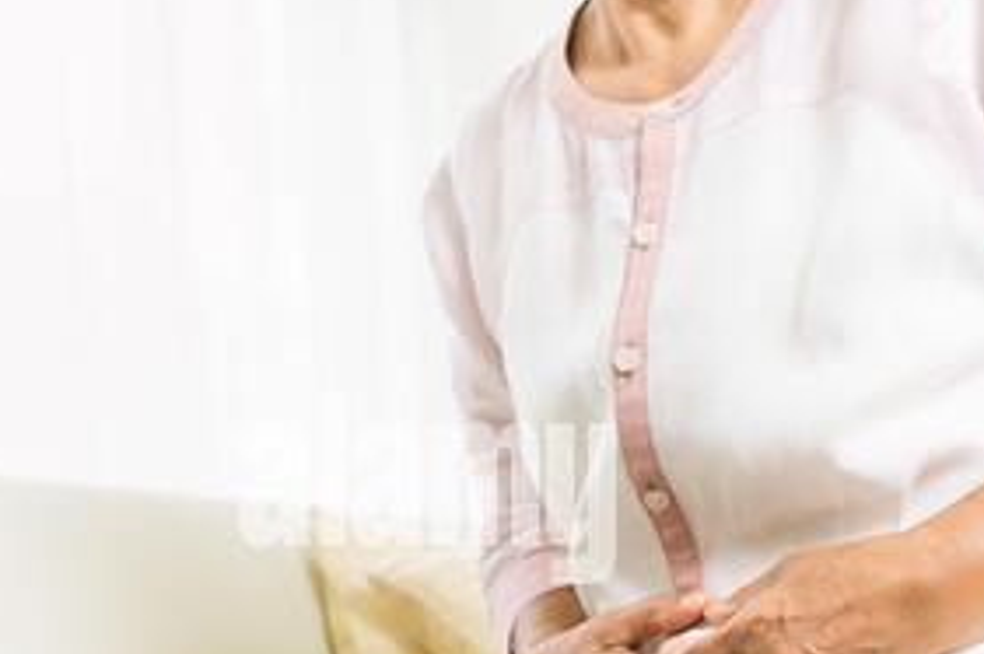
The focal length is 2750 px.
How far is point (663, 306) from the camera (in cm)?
159.6
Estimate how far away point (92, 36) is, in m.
2.720
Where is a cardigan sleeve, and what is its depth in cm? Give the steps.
Position in the image: (492, 431)
Endpoints: (439, 169), (509, 652)
Apparent size = sqrt((509 - 439)^2 + (652 - 169)^2) = 488 px
True size ≈ 32.8 cm
Depth = focal length * true size / apparent size = 2750 * 32.8 / 488 = 184.8 cm
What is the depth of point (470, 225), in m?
1.799
